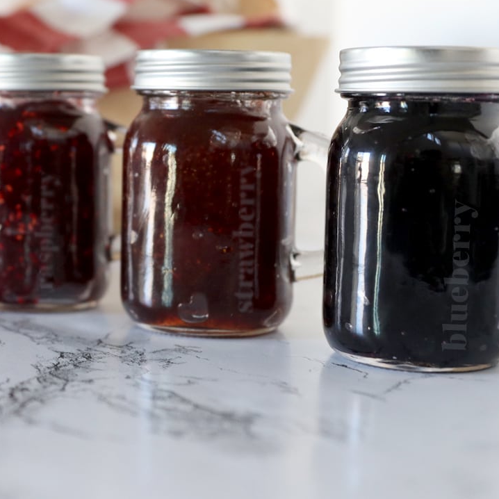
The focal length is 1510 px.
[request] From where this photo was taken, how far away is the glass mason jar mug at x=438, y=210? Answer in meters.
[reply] 0.454 meters
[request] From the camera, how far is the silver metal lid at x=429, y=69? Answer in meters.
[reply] 0.452 meters
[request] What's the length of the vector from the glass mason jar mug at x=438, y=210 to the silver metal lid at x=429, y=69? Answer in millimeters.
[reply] 42 millimeters
